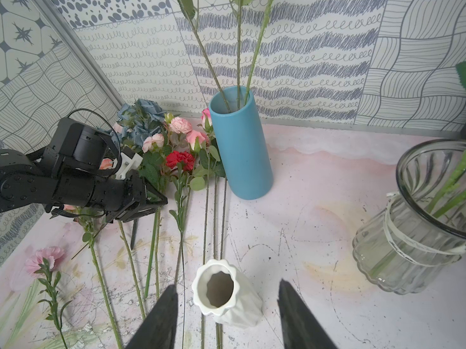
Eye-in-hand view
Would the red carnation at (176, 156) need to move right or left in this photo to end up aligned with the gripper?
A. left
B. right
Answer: B. right
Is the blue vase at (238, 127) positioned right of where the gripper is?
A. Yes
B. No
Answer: A. Yes
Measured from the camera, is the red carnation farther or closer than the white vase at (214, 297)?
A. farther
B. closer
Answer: A. farther
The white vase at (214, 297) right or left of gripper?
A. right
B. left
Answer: B. left
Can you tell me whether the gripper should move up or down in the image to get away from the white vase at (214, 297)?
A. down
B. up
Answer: B. up
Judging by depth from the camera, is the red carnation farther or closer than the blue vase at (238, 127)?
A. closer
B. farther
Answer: B. farther
